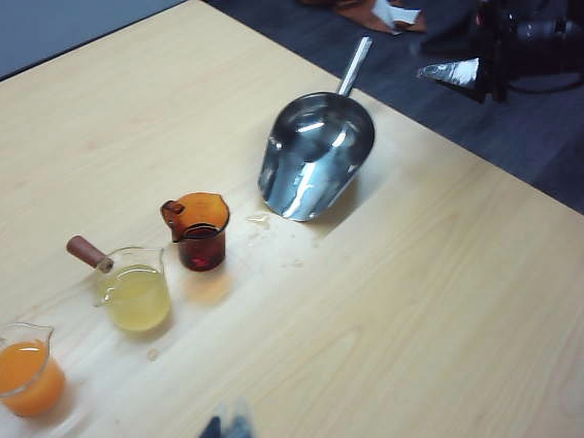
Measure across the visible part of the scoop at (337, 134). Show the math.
Real size: about 11.4 cm
Opposite edges: (290, 103), (367, 155)
Apparent size = sqrt((367 - 290)^2 + (155 - 103)^2) = 93 px
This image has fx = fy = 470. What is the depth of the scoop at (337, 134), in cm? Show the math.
Depth = focal length * real size / apparent size = 470 * 11.4 / 93 = 57.6 cm
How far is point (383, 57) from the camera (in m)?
2.098
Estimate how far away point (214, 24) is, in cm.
76.3
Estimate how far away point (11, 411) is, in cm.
38.2
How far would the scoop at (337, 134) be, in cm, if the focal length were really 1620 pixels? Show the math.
Depth = focal length * real size / apparent size = 1620 * 11.4 / 93 = 198.6 cm
